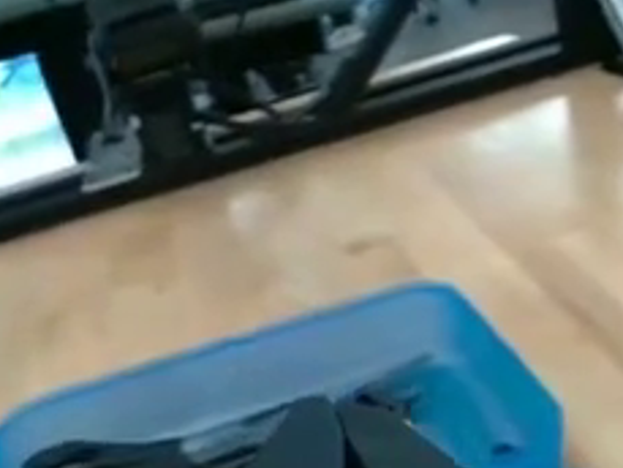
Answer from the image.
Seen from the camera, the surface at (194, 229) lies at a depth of 0.688 m.
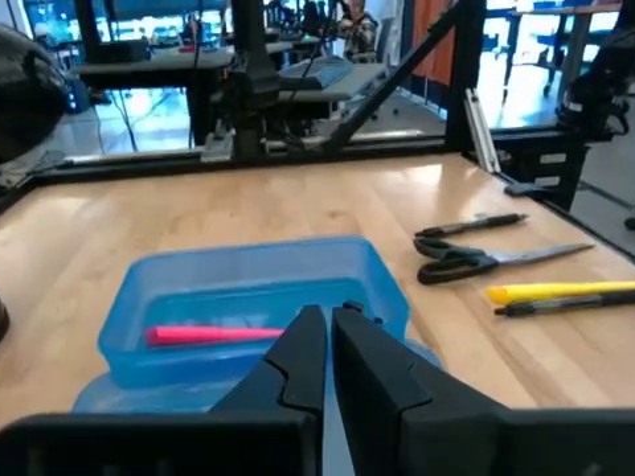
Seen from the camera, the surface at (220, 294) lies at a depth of 0.407 m.
